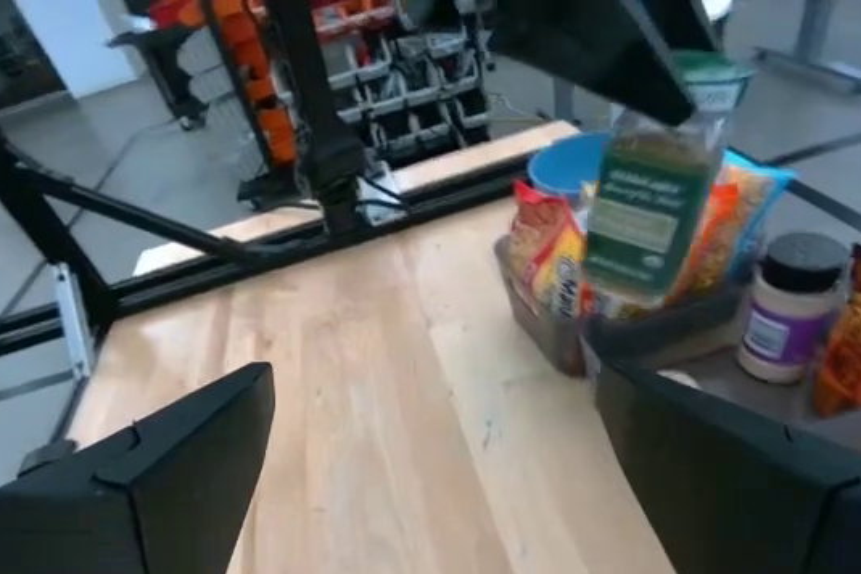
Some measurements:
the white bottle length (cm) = 11.8
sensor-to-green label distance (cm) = 21.5
